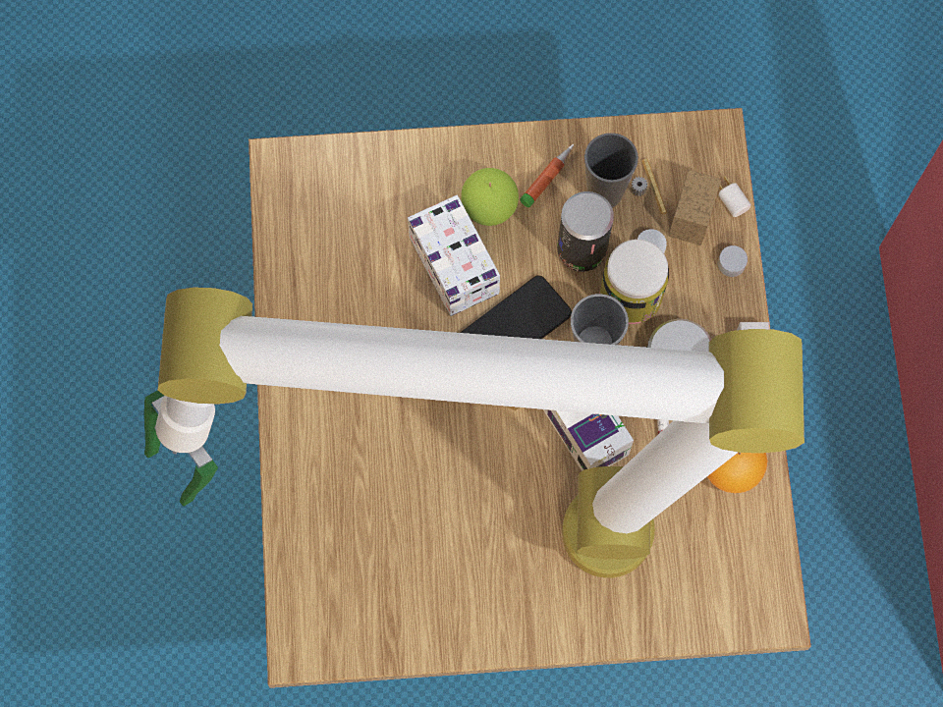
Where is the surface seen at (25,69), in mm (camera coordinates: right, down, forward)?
(-777, -495, 3145)

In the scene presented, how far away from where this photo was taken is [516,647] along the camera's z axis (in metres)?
2.231

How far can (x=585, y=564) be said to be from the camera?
222.9cm

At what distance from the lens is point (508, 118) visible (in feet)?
10.228

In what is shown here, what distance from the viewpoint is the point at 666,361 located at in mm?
1670

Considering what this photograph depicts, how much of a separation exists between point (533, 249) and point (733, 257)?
0.859ft

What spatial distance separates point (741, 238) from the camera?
7.872ft

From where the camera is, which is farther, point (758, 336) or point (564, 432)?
point (564, 432)

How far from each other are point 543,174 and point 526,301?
0.180m

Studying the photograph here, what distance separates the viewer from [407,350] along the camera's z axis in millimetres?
1724

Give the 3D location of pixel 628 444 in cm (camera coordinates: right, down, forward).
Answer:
(19.4, 11.3, 224.1)

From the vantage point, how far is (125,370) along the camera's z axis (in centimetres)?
297.5

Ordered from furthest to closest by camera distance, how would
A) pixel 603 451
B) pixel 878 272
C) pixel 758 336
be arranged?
pixel 878 272 → pixel 603 451 → pixel 758 336

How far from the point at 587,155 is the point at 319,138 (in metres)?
0.376

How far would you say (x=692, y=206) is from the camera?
7.668 ft

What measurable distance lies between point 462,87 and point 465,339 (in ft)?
4.862

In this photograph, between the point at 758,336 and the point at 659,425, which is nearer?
the point at 758,336
